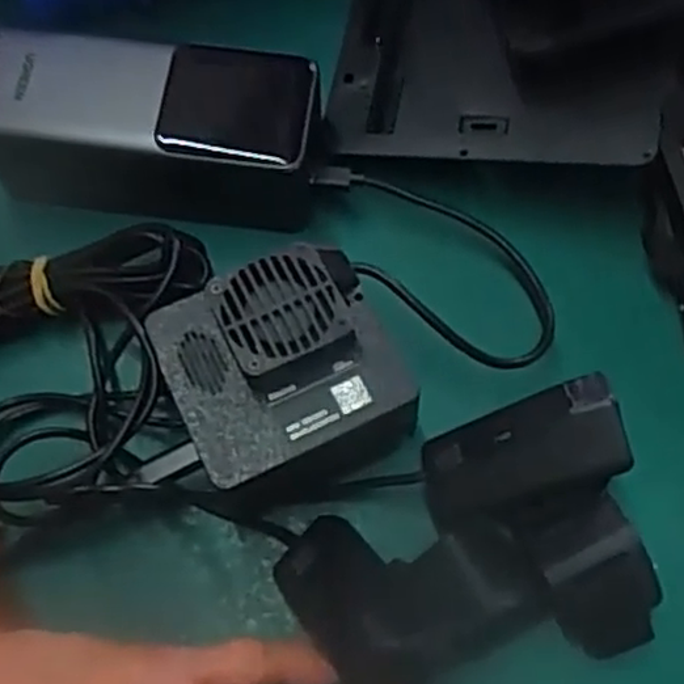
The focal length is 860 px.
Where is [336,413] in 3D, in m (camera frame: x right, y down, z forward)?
(-0.002, 0.024, 0.287)

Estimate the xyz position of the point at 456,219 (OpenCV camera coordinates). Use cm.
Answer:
(4.7, -5.0, 35.3)

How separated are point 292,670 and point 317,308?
0.123 m

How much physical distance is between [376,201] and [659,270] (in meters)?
0.120

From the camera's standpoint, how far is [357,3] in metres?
0.394

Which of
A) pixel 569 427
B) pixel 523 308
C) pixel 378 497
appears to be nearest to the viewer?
pixel 569 427

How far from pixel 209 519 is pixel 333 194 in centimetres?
13.8

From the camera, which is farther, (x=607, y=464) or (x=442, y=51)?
(x=442, y=51)

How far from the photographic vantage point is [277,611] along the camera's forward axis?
0.309m

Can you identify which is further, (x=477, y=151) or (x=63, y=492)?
(x=477, y=151)

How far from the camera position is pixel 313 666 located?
29.5cm

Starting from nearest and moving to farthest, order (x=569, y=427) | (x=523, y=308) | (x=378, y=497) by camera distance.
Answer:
1. (x=569, y=427)
2. (x=378, y=497)
3. (x=523, y=308)

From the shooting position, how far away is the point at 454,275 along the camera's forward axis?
1.198ft

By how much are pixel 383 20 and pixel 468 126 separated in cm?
7.6

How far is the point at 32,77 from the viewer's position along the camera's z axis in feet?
1.080

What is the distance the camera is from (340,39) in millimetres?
382

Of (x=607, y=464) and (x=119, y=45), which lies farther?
(x=119, y=45)

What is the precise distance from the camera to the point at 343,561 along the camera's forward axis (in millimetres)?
294

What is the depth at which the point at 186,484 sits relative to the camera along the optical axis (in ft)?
1.057

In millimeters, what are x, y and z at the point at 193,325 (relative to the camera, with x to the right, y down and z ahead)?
(-52, -6, 303)

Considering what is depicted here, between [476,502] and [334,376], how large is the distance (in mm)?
66

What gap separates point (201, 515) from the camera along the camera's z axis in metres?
0.321

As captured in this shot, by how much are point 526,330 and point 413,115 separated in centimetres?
10.1
